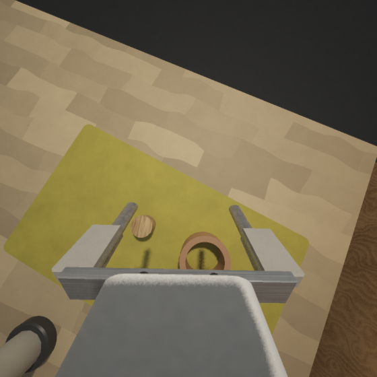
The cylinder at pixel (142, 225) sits 30 centimeters from the camera.
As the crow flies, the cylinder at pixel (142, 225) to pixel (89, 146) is 25 centimeters.
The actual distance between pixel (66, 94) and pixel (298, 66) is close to 179 centimeters.
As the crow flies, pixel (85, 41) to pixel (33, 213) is 48 centimeters.
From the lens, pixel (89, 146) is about 36 centimeters away.
